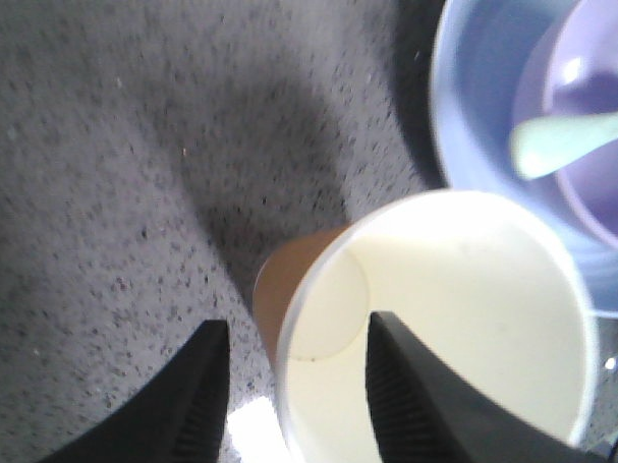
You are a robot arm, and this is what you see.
You're trying to reach the spoon. Move left or right?
=> Right
The bowl located at x=487, y=38 closer than 10 inches to the fingertips?
=> Yes
Should the arm shift up or down, in the image from its camera, to be aimed at the spoon?
=> Up
What forward distance along the gripper's pointing direction separates the fingertips from the spoon? Round it. Spell it out.
=> Three inches
